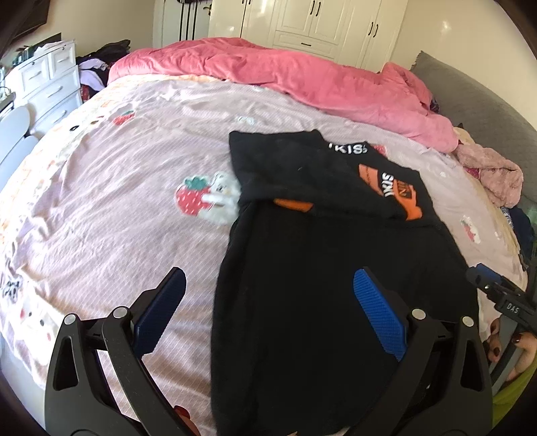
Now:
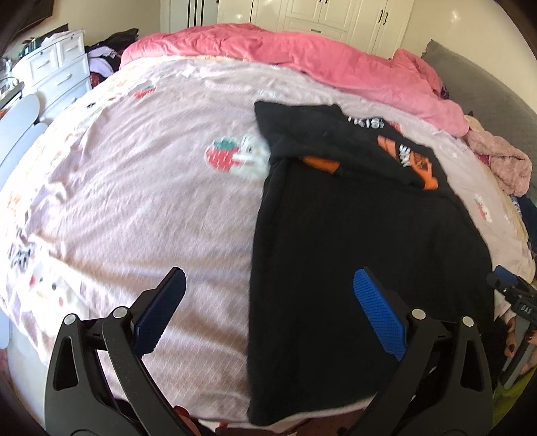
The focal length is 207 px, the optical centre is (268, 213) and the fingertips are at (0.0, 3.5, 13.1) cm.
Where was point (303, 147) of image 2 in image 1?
[273, 188]
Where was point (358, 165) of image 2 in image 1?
[333, 203]
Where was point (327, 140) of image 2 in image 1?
[302, 175]
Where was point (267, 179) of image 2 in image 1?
[234, 225]
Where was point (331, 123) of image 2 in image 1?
[308, 154]
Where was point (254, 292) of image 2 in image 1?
[214, 345]
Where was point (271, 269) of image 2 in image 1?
[230, 324]
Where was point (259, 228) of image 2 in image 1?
[220, 283]
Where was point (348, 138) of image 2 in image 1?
[326, 171]
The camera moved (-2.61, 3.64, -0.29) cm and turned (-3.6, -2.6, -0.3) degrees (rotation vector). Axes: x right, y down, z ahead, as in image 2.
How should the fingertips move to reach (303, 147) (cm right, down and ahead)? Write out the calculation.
Match in image 1: (273, 188)
Lens distortion: too large to triangulate
Estimated depth ≈ 24.4 cm
Right of the camera ≈ 4.3 cm
Down from the camera ≈ -8.2 cm
From the fingertips = (right, down, depth) - fingertips = (4.3, -8.2, 24.4) - (0.0, 3.5, 13.1) = (4.3, -11.7, 11.3) cm
Between the fingers? no
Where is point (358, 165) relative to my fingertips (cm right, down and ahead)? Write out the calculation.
Match in image 1: (333, 203)
Lens distortion: too large to triangulate
Estimated depth ≈ 25.9 cm
Right of the camera ≈ 12.3 cm
Down from the camera ≈ -6.7 cm
From the fingertips = (right, down, depth) - fingertips = (12.3, -6.7, 25.9) - (0.0, 3.5, 13.1) = (12.3, -10.2, 12.8) cm
Between the fingers? no
